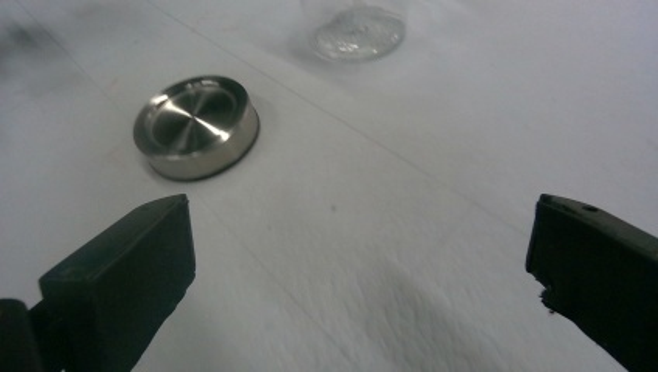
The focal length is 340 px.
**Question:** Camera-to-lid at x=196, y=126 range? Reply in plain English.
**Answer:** In this image, the depth of the lid at x=196, y=126 is roughly 7.7 in.

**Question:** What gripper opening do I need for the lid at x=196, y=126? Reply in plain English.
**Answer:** The width of the lid at x=196, y=126 is 2.6 in.

